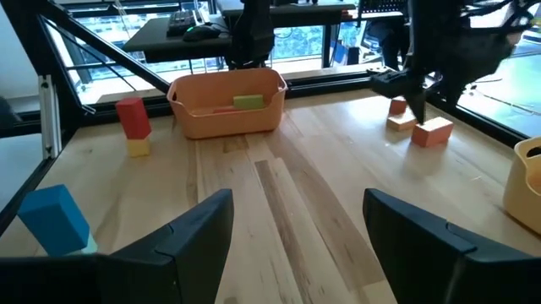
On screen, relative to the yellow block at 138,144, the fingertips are lower.
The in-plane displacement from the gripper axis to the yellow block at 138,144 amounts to 23.5 cm to the left and 8.9 cm down.
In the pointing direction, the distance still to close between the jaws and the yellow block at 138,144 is 32.5 cm.
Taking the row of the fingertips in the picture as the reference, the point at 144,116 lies above it.
